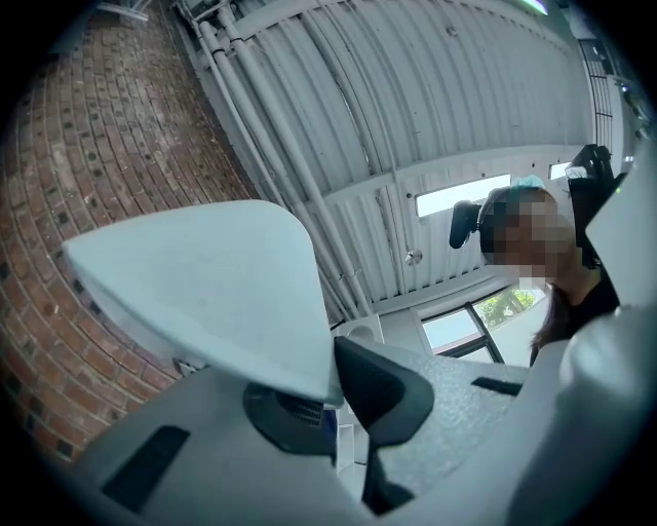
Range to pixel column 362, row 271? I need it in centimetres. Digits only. 209.5
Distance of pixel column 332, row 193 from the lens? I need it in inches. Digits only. 53.3
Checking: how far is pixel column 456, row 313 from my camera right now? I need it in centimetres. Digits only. 207.8
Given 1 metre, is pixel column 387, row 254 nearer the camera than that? No
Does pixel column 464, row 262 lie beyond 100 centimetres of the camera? Yes
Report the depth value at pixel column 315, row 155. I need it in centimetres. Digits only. 129.7
